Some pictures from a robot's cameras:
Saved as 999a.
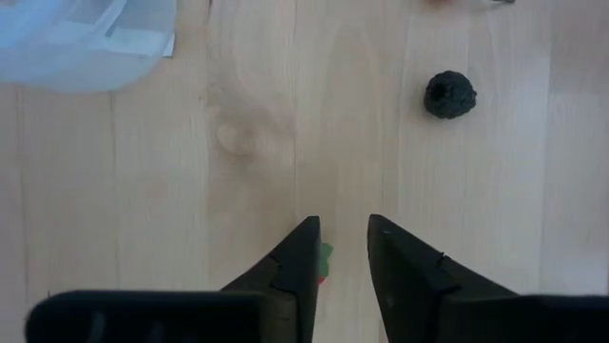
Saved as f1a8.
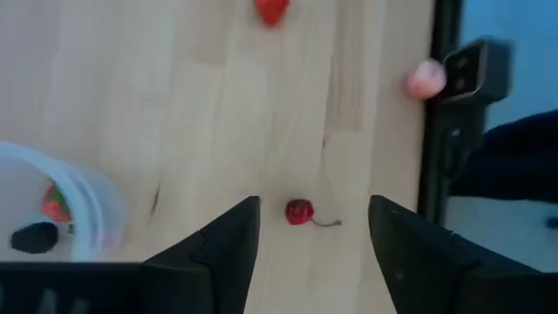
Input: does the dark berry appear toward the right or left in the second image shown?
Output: left
